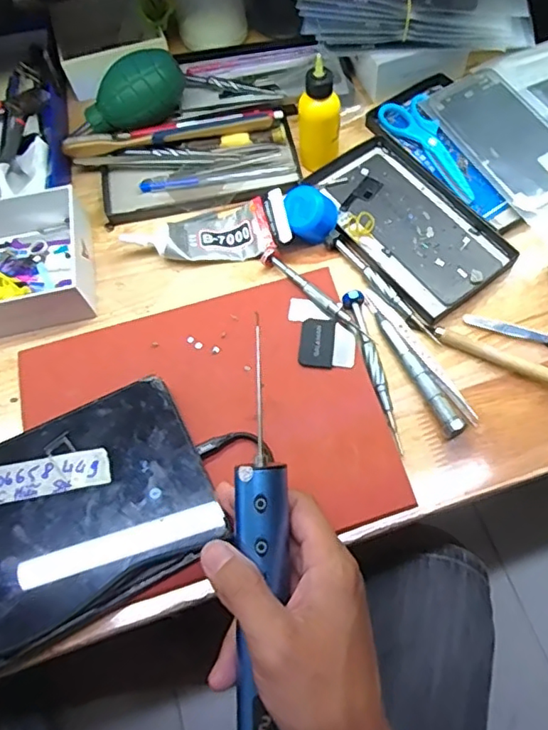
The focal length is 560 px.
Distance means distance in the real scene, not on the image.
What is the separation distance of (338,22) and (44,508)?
0.461 metres

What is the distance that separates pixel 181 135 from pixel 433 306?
0.279 m

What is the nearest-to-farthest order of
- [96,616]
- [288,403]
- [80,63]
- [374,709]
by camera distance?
[374,709] < [96,616] < [288,403] < [80,63]

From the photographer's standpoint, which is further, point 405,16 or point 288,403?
point 405,16

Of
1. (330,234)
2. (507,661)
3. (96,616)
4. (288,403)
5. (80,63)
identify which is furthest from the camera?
(507,661)

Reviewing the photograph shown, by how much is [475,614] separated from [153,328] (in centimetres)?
38.4

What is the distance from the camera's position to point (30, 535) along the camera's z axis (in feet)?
1.212

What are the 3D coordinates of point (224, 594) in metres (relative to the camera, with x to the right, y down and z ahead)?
(-0.023, 0.113, 0.291)

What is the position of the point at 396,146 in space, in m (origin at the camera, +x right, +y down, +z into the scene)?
(0.114, -0.204, 0.498)

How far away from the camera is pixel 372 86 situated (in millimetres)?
515

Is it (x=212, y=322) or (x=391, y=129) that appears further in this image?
(x=391, y=129)

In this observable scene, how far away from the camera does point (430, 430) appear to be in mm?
405

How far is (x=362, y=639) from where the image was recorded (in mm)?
294

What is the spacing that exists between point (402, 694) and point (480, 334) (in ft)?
0.991

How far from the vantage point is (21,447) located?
0.386 meters

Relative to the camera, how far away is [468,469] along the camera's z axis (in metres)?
0.392

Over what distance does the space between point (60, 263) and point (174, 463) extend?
8.32 inches

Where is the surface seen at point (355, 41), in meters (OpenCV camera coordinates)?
(0.075, -0.299, 0.488)

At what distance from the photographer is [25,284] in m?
0.465

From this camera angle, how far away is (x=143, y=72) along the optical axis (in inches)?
19.21

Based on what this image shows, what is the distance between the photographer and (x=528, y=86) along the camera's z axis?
19.39 inches

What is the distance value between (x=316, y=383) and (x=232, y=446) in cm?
7.6
